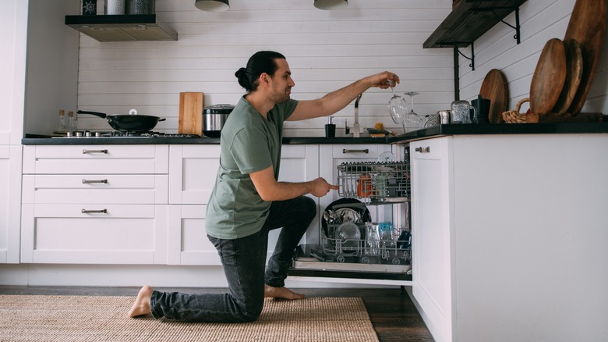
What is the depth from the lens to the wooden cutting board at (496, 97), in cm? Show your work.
Opposite edges: (493, 69), (494, 123)
Actual size across the line of sight ≈ 32.7 cm
Size in the image = sqrt((494 - 493)^2 + (123 - 69)^2) = 54 px
Focal length ≈ 390 px
Distance = focal length * actual size / size in the image = 390 * 32.7 / 54 = 236.2 cm
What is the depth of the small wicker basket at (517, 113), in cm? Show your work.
Opposite edges: (502, 114), (533, 114)
Actual size across the line of sight ≈ 13.2 cm
Size in the image = 533 - 502 = 31 px
Distance = focal length * actual size / size in the image = 390 * 13.2 / 31 = 166.1 cm
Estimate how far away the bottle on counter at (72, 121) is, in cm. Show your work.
Opposite edges: (71, 110), (71, 131)
Actual size across the line of sight ≈ 16.0 cm
Size in the image = 131 - 110 = 21 px
Distance = focal length * actual size / size in the image = 390 * 16.0 / 21 = 297.1 cm
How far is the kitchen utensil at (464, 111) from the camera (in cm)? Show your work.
Opposite edges: (450, 111), (476, 111)
Actual size across the line of sight ≈ 11.7 cm
Size in the image = 476 - 450 = 26 px
Distance = focal length * actual size / size in the image = 390 * 11.7 / 26 = 175.5 cm
